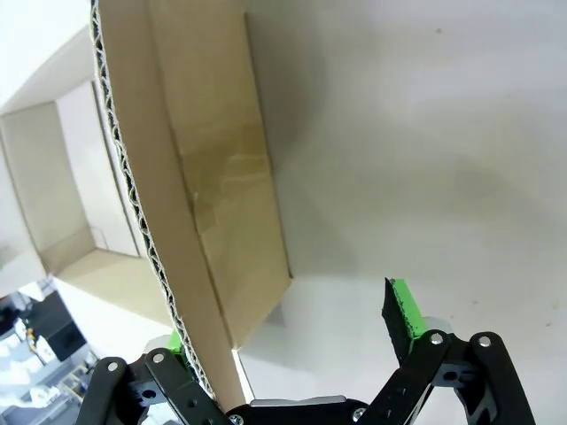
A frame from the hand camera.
Between the spot at x=317, y=173 and the spot at x=497, y=153, the one lying at greater depth is the spot at x=317, y=173.
The range from the camera to the spot at x=114, y=206 is 0.388 metres.
The estimated depth of the spot at x=78, y=249 from the camera is 0.427 metres.
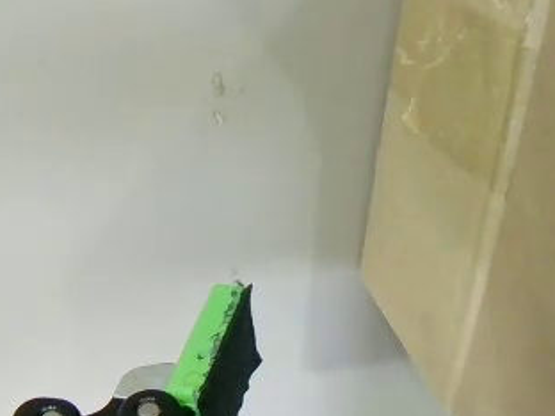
Between the spot at x=326, y=320 and the spot at x=120, y=242, the one lying at greater depth is the spot at x=326, y=320.
The range from the camera to the spot at x=376, y=370 is 0.364 metres.
The estimated depth of the spot at x=52, y=228 from the camera is 0.277 metres.
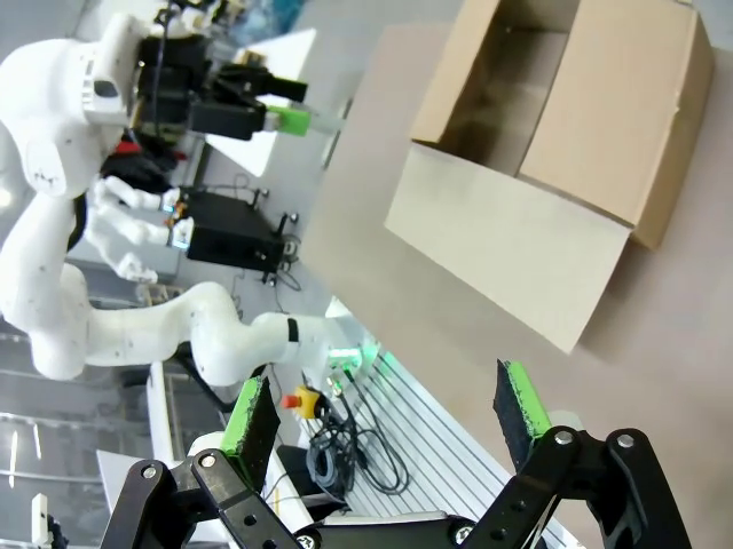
Between the spot at x=355, y=192 and the spot at x=558, y=198, the one lying at greater depth is the spot at x=355, y=192.
The range from the camera to the spot at x=593, y=405 is 0.409 metres.
The estimated depth of the spot at x=431, y=332 from the camera is 0.629 metres.
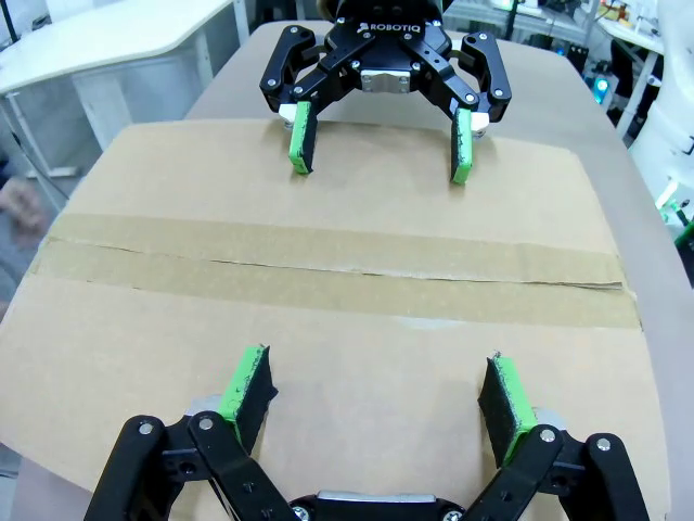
Between the spot at x=364, y=484 and the spot at x=680, y=199, the one lying at greater depth is the spot at x=680, y=199.
The range from the camera to the spot at x=523, y=208 is 0.204 metres.
The estimated depth of the spot at x=519, y=307 from the camera is 0.165 metres.
